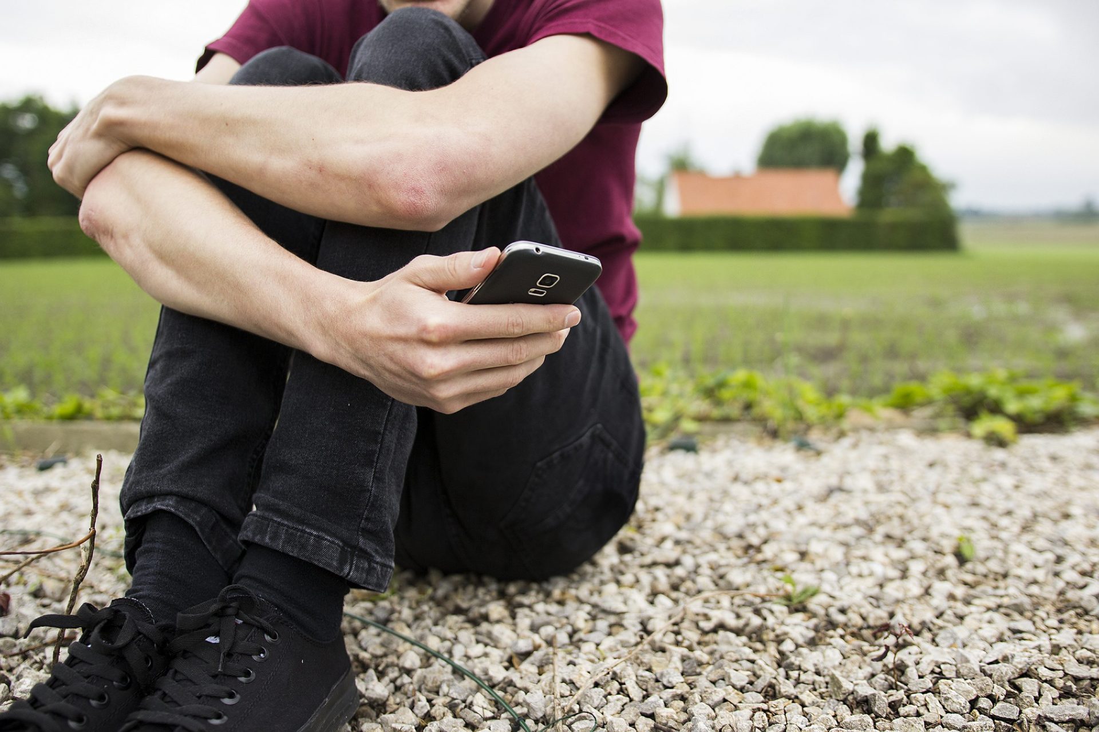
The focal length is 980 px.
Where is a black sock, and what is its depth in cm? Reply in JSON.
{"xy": [174, 568], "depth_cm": 85.9}
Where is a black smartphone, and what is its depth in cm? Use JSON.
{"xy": [536, 276], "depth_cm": 76.9}
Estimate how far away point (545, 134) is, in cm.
92.1
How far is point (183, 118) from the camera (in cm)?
92.2
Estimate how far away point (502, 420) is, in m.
0.97
